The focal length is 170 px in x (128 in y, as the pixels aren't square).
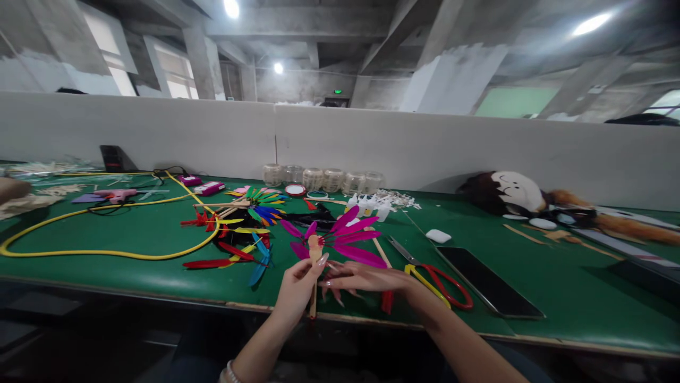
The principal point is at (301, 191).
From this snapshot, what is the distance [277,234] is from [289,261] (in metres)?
0.101

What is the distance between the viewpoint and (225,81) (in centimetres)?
599.4

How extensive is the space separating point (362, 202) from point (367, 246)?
0.170 metres

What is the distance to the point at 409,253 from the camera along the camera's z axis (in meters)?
0.386

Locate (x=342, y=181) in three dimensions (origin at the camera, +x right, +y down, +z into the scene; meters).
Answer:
(0.163, -0.053, 0.664)

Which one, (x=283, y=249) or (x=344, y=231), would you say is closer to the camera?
(x=344, y=231)

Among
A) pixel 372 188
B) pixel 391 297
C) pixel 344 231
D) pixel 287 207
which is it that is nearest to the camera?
pixel 344 231

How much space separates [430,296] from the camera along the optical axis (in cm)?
22.0

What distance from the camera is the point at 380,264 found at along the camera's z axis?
0.632 ft

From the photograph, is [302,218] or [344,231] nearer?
[344,231]

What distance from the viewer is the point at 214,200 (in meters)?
0.592

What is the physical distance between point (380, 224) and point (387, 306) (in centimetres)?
27.9

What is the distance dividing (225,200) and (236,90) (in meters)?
8.052

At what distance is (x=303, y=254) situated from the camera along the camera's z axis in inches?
11.57

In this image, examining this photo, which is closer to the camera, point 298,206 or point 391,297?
point 391,297

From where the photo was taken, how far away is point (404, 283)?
9.12 inches

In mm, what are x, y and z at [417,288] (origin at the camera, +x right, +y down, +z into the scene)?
(157, 174, 226)

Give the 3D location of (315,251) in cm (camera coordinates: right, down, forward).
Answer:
(2.3, 13.2, 27.5)

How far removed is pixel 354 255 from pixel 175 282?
0.323m

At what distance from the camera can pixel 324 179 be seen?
0.672 meters

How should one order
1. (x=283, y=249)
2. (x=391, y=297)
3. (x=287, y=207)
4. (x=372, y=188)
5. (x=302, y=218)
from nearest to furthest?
(x=391, y=297) < (x=283, y=249) < (x=302, y=218) < (x=287, y=207) < (x=372, y=188)

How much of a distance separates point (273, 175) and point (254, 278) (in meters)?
0.501

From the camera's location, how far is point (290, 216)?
1.653ft
